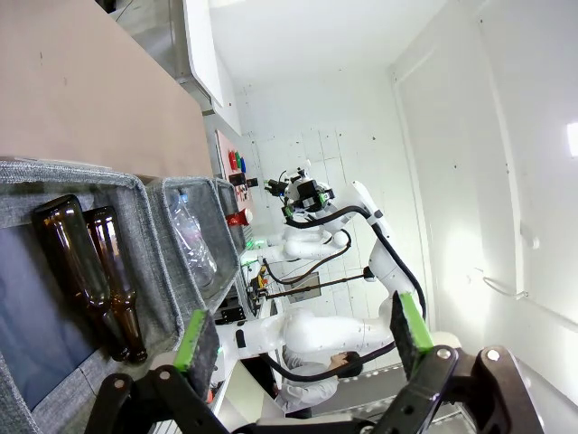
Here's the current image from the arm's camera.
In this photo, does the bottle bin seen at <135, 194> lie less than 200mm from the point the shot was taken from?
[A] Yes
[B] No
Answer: B
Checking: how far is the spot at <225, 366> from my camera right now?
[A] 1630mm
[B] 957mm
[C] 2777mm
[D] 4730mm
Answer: B
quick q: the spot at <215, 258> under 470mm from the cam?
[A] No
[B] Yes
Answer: A
